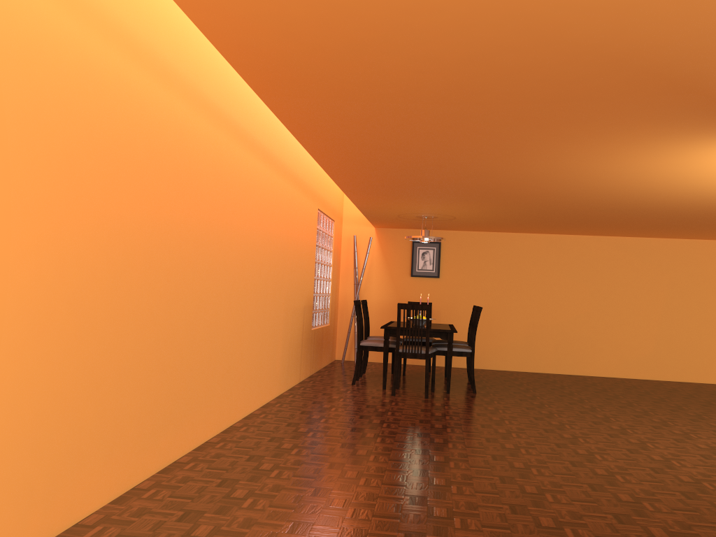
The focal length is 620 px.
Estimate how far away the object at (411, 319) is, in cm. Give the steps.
Endpoints: (407, 317), (432, 324)
Real size ≈ 25.9 cm
Apparent size = √((432 - 407)² + (324 - 317)²) = 26 px
Distance from the camera = focal length · real size / apparent size = 620 · 25.9 / 26 = 617.6 cm
